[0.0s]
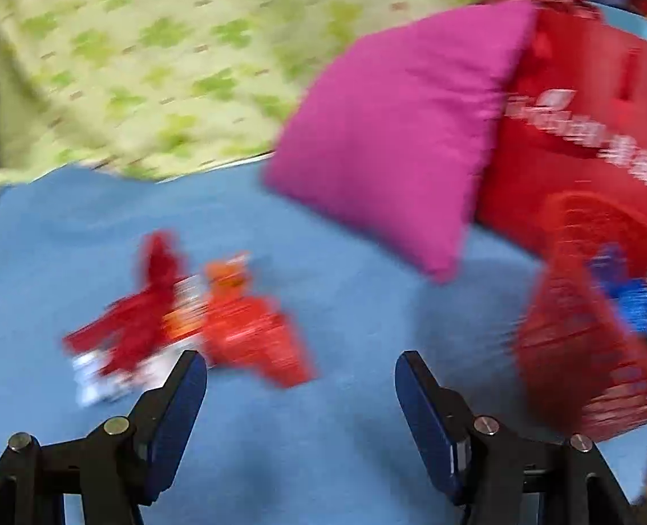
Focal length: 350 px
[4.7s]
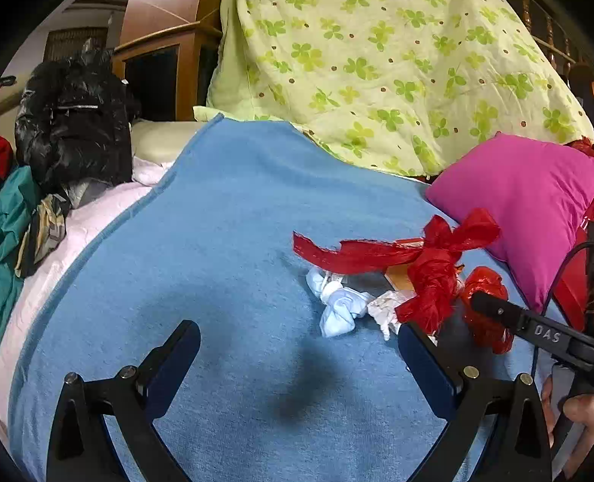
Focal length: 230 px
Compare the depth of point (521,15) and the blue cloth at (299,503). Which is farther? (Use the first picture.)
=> Point (521,15).
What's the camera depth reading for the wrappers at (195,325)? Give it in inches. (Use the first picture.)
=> 9.7 inches.
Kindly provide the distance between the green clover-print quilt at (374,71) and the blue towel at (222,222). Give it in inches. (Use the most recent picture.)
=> 32.3 inches.
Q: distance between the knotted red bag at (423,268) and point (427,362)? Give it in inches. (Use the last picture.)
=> 4.0 inches.
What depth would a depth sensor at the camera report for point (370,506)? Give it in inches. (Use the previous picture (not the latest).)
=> 7.6 inches.
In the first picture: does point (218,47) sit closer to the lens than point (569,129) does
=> No.
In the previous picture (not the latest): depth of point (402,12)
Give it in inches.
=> 21.6 inches.
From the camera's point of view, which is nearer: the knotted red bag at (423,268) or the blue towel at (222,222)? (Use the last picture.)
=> The knotted red bag.
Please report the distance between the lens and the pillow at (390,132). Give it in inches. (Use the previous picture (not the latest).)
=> 13.9 inches.
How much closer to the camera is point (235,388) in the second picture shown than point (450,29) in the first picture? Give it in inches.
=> 7.8 inches.
